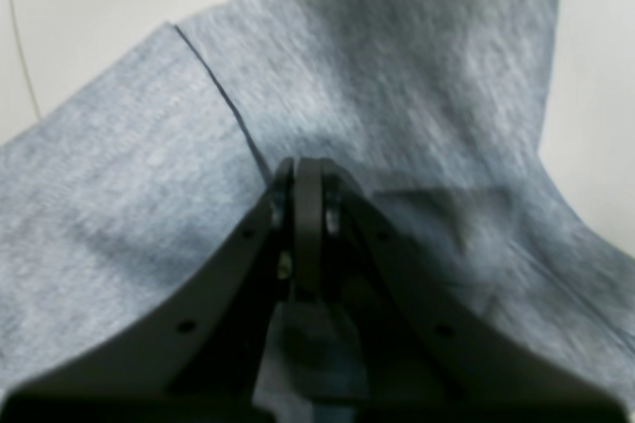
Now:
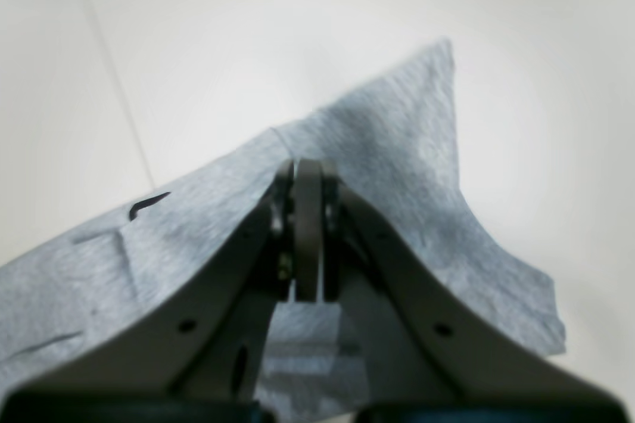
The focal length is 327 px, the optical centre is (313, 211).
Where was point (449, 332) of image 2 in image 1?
on the gripper
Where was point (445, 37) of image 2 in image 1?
out of view
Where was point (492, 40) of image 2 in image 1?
out of view
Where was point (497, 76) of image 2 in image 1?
out of view
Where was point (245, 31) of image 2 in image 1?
out of view
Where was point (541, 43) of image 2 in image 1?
out of view
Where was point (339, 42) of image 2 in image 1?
out of view
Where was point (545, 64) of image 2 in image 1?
out of view
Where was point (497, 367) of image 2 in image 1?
on the gripper
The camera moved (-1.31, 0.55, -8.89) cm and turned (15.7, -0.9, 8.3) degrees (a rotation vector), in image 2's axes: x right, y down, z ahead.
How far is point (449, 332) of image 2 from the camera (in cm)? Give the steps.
Match in image 1: it moves with the camera, so can't triangulate
Estimated depth ≈ 5.8 cm
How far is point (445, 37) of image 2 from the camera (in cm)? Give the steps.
Match in image 1: out of view, so can't triangulate
Estimated depth ≈ 21.3 cm
